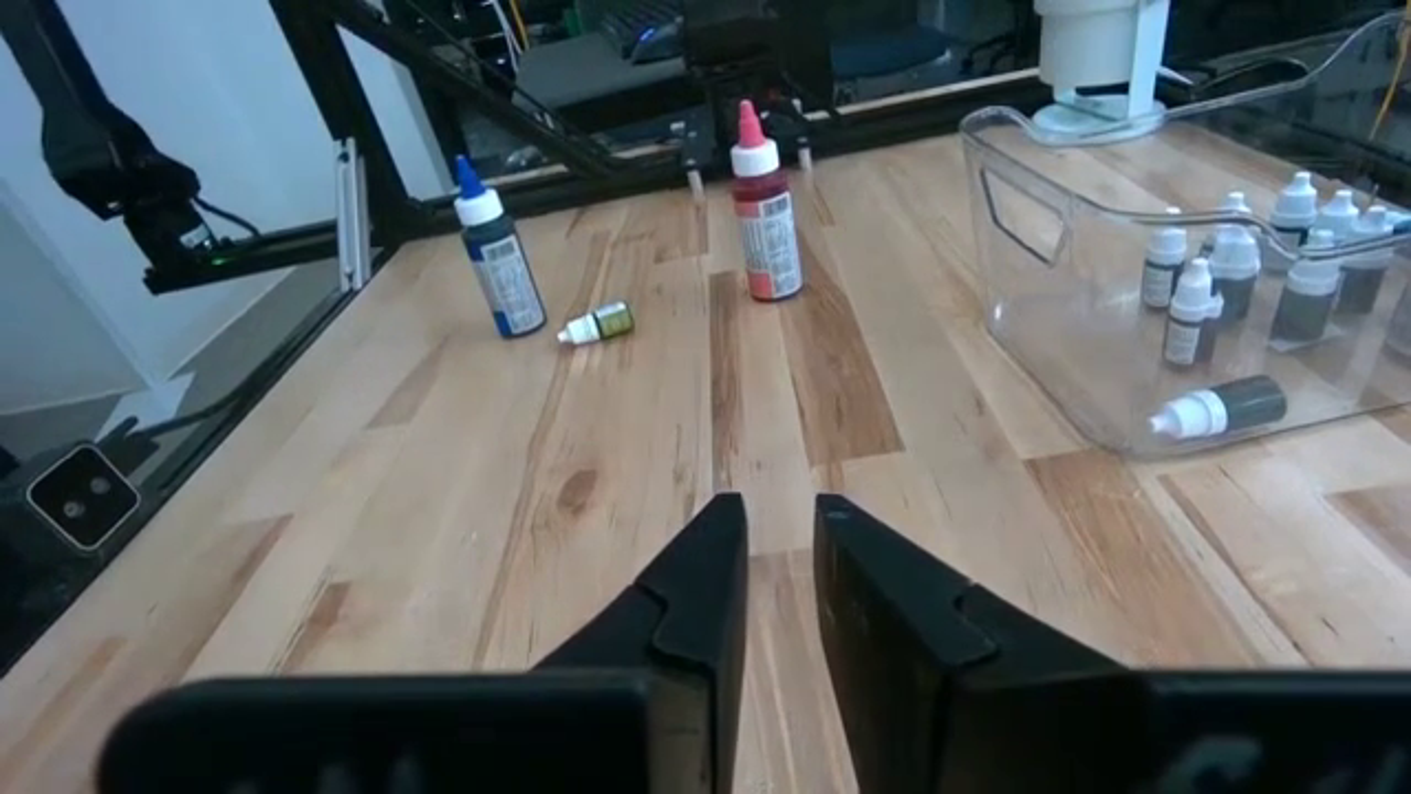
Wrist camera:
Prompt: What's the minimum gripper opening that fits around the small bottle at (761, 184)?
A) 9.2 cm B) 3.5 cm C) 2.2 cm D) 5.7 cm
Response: B

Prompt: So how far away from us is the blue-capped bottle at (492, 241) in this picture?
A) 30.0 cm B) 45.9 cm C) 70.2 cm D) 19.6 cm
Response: B

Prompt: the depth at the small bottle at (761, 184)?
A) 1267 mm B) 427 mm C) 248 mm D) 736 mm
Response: B

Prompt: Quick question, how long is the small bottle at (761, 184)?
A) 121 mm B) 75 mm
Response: A

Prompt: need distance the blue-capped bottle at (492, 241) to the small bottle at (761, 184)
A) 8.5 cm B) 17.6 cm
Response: B

